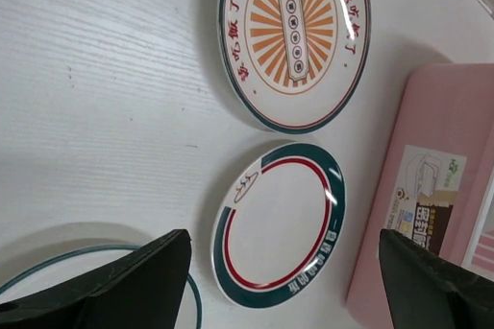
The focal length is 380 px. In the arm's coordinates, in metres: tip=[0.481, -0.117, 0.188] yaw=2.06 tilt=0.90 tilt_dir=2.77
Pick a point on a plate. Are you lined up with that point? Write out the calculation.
Plate: at (295, 17)
Going straight down, the gripper lands at: (123, 160)
Offset right in the image ≈ 0.159 m
Offset up in the image ≈ 0.100 m
Image right, in the arm's axes = (cos(yaw), sin(yaw)) = (cos(2.06), sin(2.06)) = (-0.470, 0.883)
Image up, in the arm's axes = (-sin(yaw), cos(yaw)) = (-0.883, -0.470)
Move = offset right · image right + offset up · image up = 0.159 · (-0.470, 0.883) + 0.100 · (-0.883, -0.470) = (-0.163, 0.093) m
Target = tip + move = (0.481, -0.117) + (-0.163, 0.093) = (0.318, -0.024) m
Length of the move = √((-0.163)² + 0.093²) = 0.188 m
Lined up (within 0.02 m)? 0.188 ≥ 0.02, so no
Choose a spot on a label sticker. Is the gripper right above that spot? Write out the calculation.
Label sticker: at (427, 185)
Going straight down, the gripper lands at: (123, 160)
Offset right in the image ≈ 0.309 m
Offset up in the image ≈ -0.075 m
Image right, in the arm's axes = (cos(yaw), sin(yaw)) = (cos(2.06), sin(2.06)) = (-0.470, 0.883)
Image up, in the arm's axes = (-sin(yaw), cos(yaw)) = (-0.883, -0.470)
Move = offset right · image right + offset up · image up = 0.309 · (-0.470, 0.883) + (-0.075) · (-0.883, -0.470) = (-0.079, 0.308) m
Target = tip + move = (0.481, -0.117) + (-0.079, 0.308) = (0.402, 0.191) m
Length of the move = √((-0.079)² + 0.308²) = 0.318 m
Lined up (within 0.02 m)? 0.318 ≥ 0.02, so no
